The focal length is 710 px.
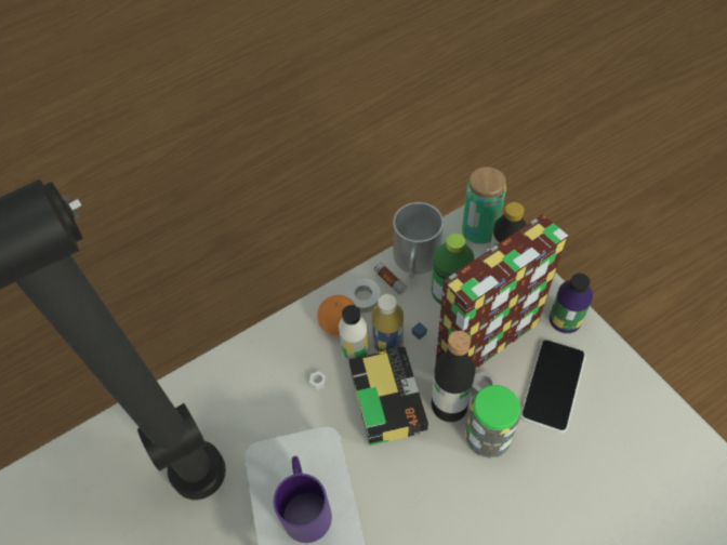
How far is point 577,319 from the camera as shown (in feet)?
3.99

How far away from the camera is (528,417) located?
1.17 metres

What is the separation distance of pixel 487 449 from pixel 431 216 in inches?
17.01

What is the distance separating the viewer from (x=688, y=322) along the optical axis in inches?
82.24

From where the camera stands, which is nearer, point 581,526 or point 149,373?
point 149,373

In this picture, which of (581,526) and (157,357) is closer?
(581,526)

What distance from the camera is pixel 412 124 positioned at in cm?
256.0

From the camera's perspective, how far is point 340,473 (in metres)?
1.04

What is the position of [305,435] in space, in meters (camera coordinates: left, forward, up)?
(0.087, 1.070, -0.245)

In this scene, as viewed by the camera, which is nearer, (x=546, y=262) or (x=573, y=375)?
(x=546, y=262)

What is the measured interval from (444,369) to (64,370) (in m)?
1.45

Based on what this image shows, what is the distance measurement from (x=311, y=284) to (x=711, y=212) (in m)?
1.27

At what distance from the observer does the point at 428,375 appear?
4.013 feet

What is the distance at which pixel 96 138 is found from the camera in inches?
102.25

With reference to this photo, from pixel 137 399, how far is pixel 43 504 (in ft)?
1.48

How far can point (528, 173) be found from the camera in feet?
7.92

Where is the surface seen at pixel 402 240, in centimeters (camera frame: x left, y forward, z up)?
(-6.9, 126.2, 5.6)
